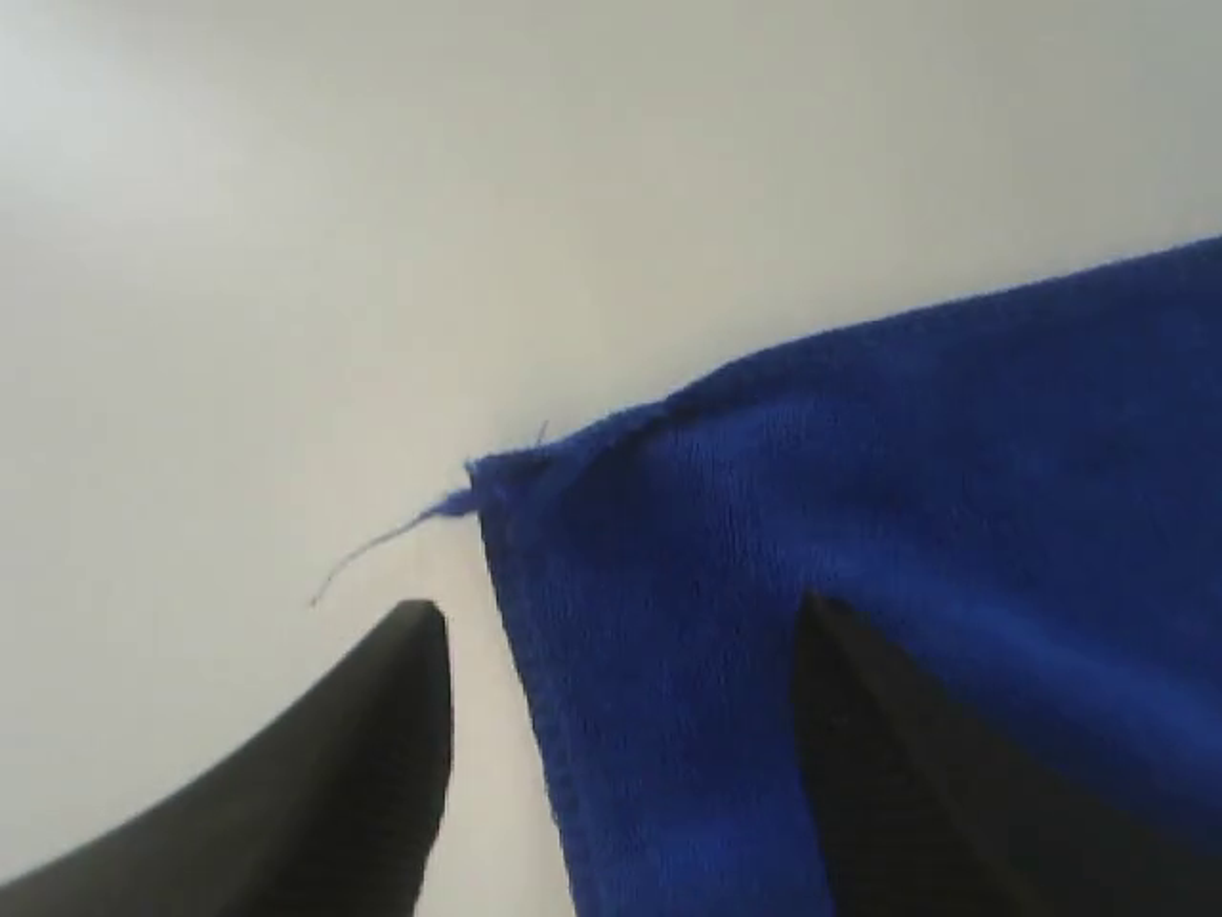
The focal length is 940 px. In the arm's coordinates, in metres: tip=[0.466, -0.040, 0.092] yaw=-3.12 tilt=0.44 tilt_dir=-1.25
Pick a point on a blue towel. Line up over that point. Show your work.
Blue towel: pixel (990, 469)
Where the gripper would land: (665, 593)
Offset right in the image ≈ 0.065 m
Offset up in the image ≈ 0.026 m
Image right, in the arm's axes = (cos(yaw), sin(yaw)) = (cos(-3.12), sin(-3.12)) = (-1.000, -0.022)
Image up, in the arm's axes = (-sin(yaw), cos(yaw)) = (0.022, -1.000)
Move = offset right × image right + offset up × image up = 0.065 × (-1.000, -0.022) + 0.026 × (0.022, -1.000) = (-0.064, -0.027) m
Goal = tip + move = (0.466, -0.040) + (-0.064, -0.027) = (0.402, -0.067) m
Distance to move = √((-0.064)² + (-0.027)²) = 0.069 m
Already lined up (within 0.02 m)? 0.069 ≥ 0.02, so no
